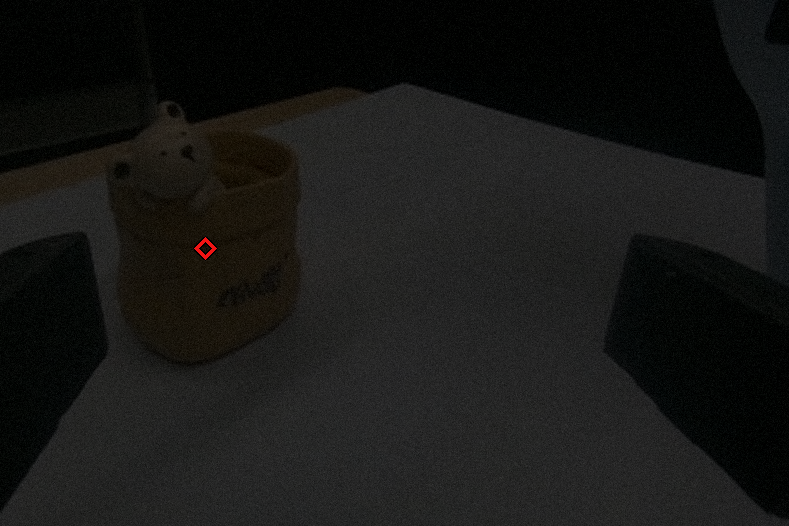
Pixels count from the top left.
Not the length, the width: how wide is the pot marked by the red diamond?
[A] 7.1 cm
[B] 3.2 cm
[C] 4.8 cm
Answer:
[A]
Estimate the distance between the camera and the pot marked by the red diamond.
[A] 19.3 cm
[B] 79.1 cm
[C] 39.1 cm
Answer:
[A]
